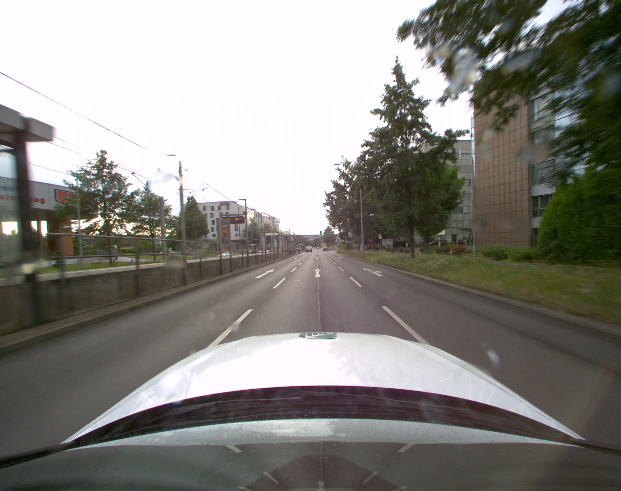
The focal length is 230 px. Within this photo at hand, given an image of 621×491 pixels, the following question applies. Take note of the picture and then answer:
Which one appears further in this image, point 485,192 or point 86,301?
point 485,192

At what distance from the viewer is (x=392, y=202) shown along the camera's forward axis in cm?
1449

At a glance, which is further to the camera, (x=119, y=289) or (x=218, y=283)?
(x=218, y=283)

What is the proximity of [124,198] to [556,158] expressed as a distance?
38554mm

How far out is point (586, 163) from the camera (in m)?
4.71

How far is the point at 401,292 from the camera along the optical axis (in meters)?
7.49

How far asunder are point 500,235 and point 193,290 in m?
35.5

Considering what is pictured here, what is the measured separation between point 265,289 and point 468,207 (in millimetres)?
63058

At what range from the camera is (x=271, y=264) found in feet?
71.8

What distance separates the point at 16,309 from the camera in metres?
4.05

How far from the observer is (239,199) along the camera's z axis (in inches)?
685

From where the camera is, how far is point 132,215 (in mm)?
30606

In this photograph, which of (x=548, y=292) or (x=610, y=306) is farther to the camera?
(x=548, y=292)

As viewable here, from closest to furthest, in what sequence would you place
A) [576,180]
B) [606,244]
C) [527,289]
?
1. [527,289]
2. [606,244]
3. [576,180]

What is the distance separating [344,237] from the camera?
48.0m

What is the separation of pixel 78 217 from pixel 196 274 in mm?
27283

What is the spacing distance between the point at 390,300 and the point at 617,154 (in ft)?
17.1

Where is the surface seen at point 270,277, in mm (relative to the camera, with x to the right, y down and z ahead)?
(-2268, 1685, 11851)

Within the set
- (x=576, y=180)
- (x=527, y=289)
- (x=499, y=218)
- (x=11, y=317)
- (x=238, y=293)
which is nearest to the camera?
(x=11, y=317)

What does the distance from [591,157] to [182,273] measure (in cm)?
1190

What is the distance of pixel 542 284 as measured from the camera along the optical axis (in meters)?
6.28

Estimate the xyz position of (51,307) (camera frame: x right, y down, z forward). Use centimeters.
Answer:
(-519, 123, 459)

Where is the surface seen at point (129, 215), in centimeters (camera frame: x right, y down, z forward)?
(-2429, -365, 3053)
